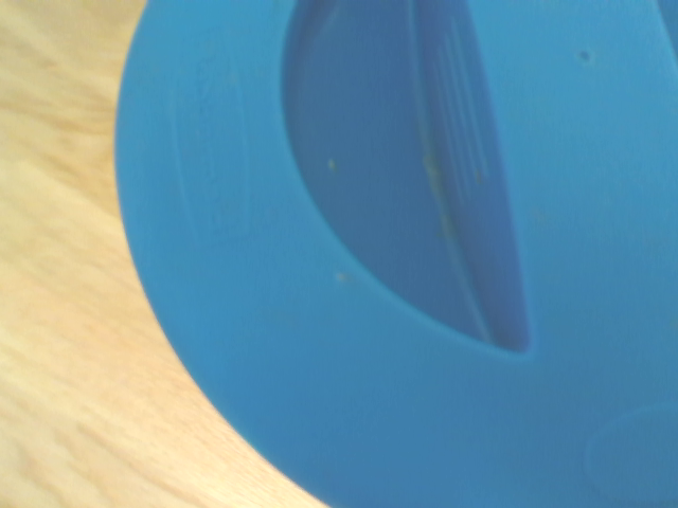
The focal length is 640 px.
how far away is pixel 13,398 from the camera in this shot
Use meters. 0.354
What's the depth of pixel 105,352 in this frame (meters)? 0.361
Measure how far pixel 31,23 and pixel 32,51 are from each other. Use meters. 0.015
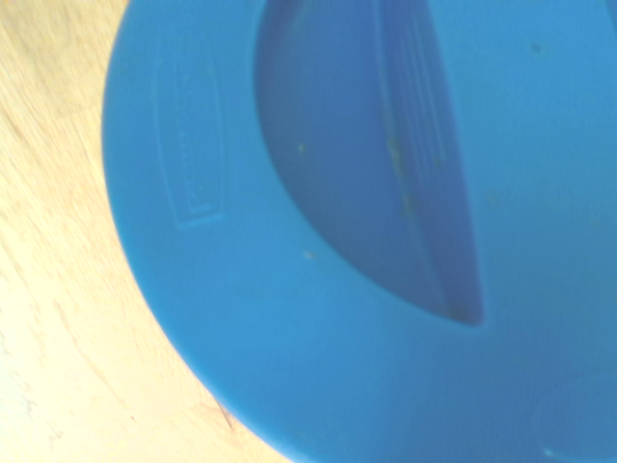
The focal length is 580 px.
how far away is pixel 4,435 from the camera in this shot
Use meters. 0.415
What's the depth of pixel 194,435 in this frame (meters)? 0.491
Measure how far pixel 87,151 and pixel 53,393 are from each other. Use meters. 0.189
